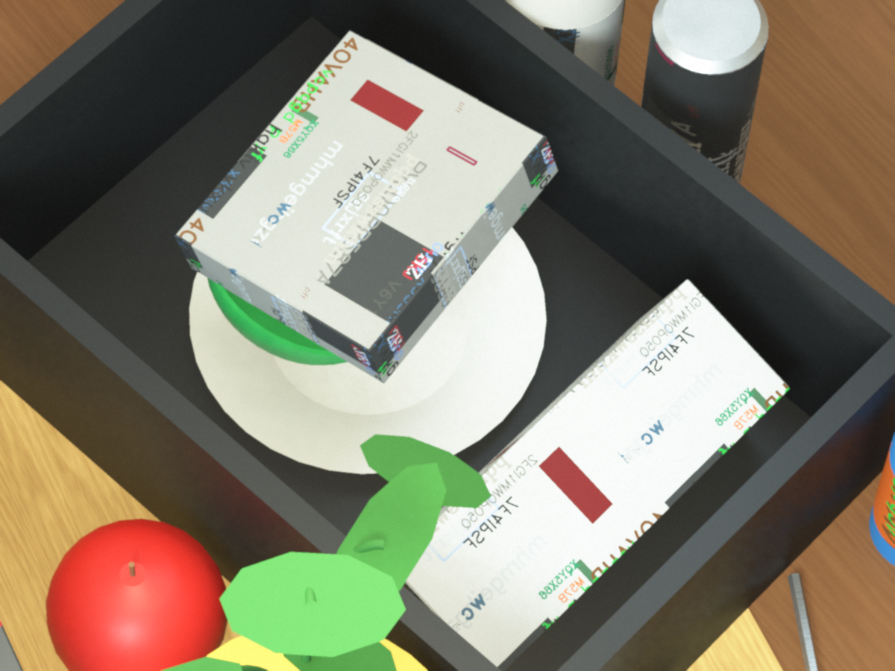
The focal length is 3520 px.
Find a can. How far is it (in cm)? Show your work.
Position in the image: (707, 74)
Endpoints: (645, 72), (756, 93)
Span in the image = sqrt((756 - 645)^2 + (93 - 72)^2) = 113 px
Real span ≈ 5.2 cm
Distance from the camera = focal length * real span / span in the image = 3520 * 5.2 / 113 = 162.0 cm
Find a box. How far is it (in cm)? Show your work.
Position in the image: (367, 204)
Endpoints: (273, 317), (459, 89)
Span in the image = sqrt((459 - 273)^2 + (317 - 89)^2) = 294 px
Real span ≈ 13.4 cm
Distance from the camera = focal length * real span / span in the image = 3520 * 13.4 / 294 = 160.4 cm
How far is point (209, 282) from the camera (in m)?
1.619
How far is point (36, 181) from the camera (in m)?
1.638
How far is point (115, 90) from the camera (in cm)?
164.1
